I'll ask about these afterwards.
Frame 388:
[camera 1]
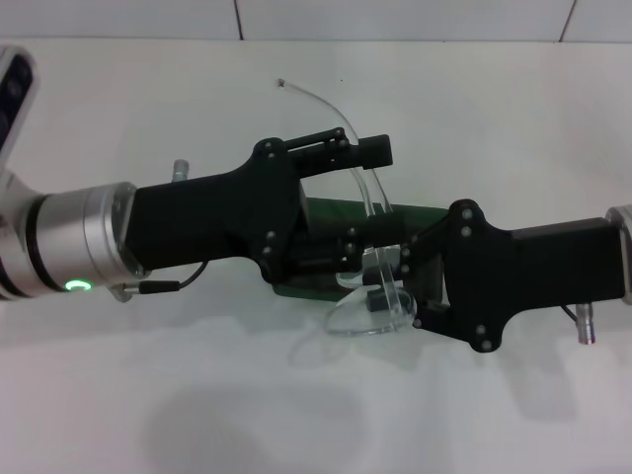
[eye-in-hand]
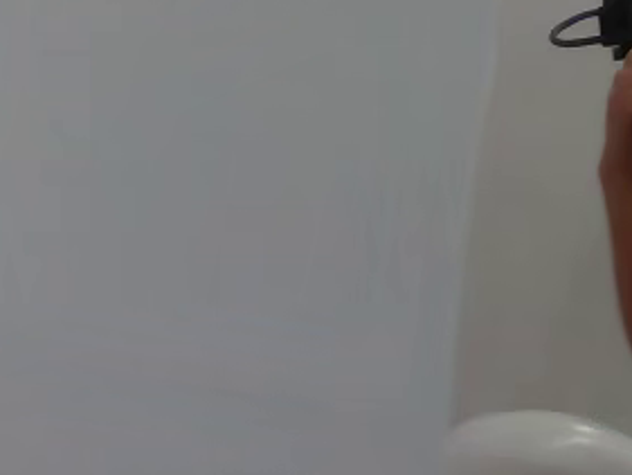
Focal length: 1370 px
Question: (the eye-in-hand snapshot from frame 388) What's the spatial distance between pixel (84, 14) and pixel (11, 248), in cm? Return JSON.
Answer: {"answer_cm": 14.3}

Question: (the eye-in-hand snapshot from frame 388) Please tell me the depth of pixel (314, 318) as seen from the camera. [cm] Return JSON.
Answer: {"answer_cm": 77.8}

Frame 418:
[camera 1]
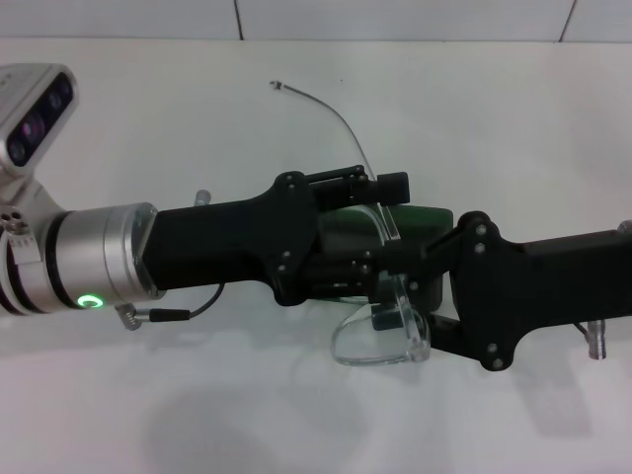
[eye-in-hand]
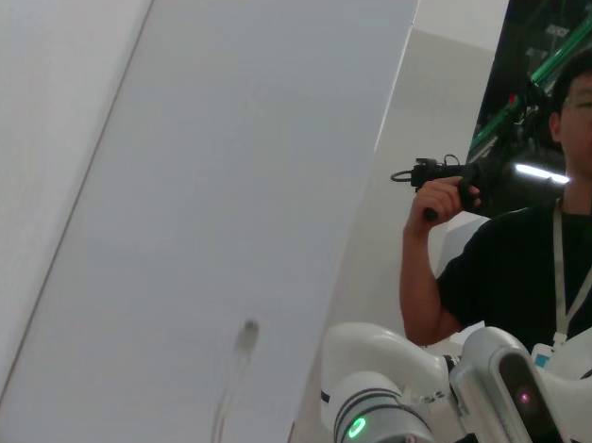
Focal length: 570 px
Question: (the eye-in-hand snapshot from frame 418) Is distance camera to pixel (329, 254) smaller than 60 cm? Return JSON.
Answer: {"answer": false}

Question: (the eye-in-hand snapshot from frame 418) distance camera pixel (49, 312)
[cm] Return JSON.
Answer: {"answer_cm": 74.8}

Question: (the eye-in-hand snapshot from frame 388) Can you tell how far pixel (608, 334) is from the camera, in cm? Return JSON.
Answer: {"answer_cm": 141.9}

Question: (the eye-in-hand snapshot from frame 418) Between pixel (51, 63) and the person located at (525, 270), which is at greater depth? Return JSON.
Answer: {"answer": "person located at (525, 270)"}

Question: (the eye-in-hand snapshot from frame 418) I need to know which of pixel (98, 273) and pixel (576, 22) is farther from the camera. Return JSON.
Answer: {"answer": "pixel (576, 22)"}

